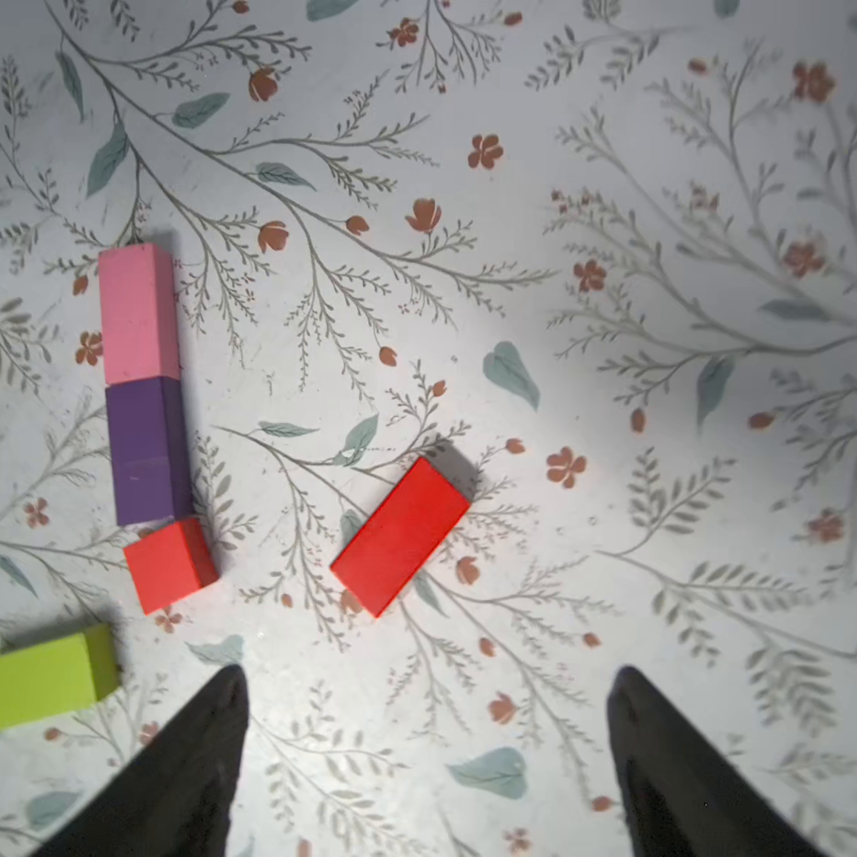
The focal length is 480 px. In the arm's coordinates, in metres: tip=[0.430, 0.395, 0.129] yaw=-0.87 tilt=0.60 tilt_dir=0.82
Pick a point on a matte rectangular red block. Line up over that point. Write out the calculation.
Matte rectangular red block: at (398, 537)
Going straight down, the gripper lands at: (457, 581)
Gap right in the image ≈ -0.024 m
Gap up in the image ≈ 0.019 m
Image right, in the arm's axes = (cos(yaw), sin(yaw)) = (cos(-0.87), sin(-0.87)) = (0.645, -0.764)
Image up, in the arm's axes = (-sin(yaw), cos(yaw)) = (0.764, 0.645)
Move = gap right · image right + gap up · image up = -0.024 · (0.645, -0.764) + 0.019 · (0.764, 0.645) = (-0.001, 0.031) m
Goal = tip + move = (0.430, 0.395) + (-0.001, 0.031) = (0.429, 0.426) m
Length of the move = √((-0.001)² + 0.031²) = 0.031 m
Lined up before moving (within 0.02 m)? 0.031 ≥ 0.02, so no
